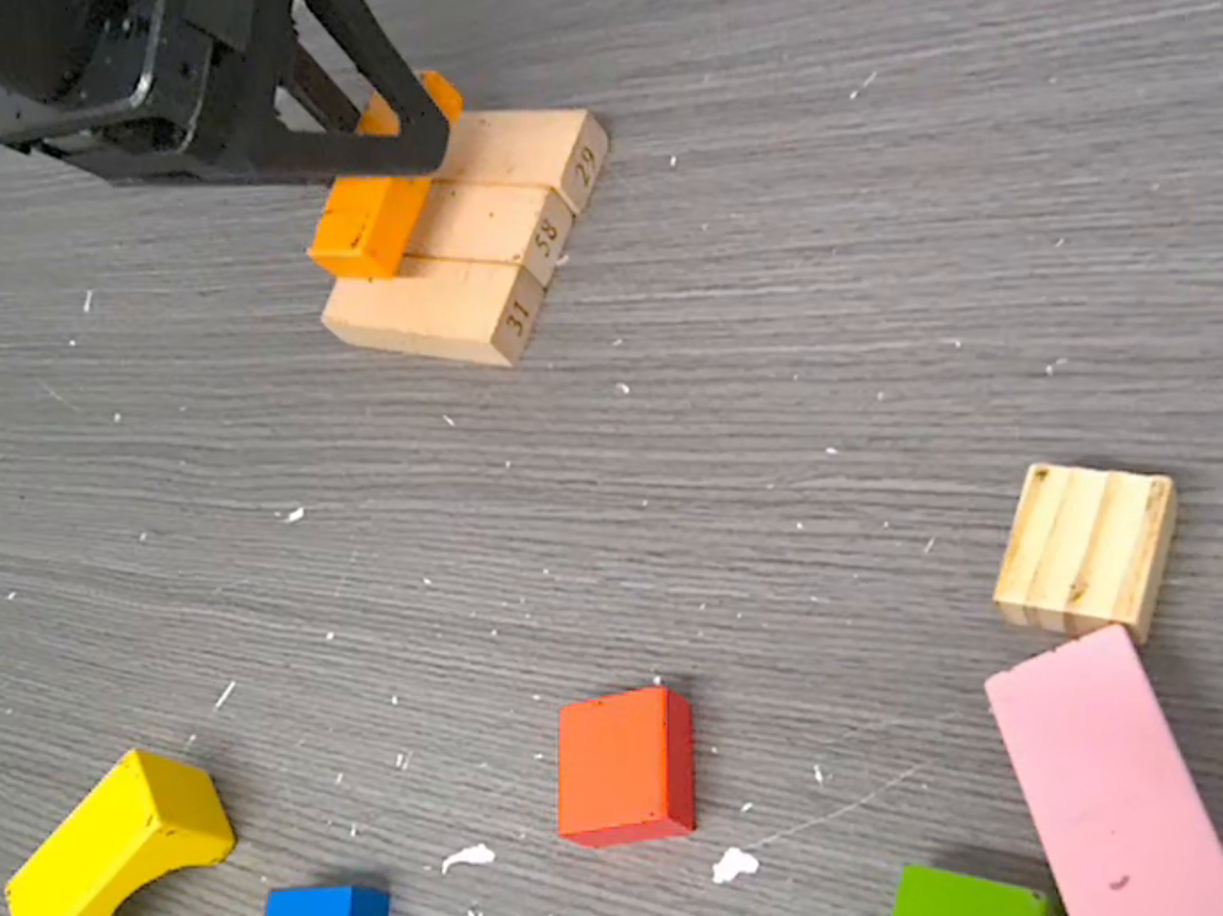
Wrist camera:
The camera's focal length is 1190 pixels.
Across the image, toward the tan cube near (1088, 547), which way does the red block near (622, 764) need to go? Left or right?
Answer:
right
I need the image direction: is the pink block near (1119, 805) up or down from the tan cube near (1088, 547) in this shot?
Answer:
down
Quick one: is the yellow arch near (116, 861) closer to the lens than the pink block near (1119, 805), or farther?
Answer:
farther
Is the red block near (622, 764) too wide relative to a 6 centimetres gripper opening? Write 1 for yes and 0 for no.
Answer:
0
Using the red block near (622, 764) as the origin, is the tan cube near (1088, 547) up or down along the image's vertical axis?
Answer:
up
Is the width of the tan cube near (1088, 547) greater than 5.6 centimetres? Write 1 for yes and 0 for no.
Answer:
0
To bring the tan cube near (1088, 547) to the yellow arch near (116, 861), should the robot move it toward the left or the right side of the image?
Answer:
left
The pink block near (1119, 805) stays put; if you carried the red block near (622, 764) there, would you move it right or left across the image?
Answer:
right
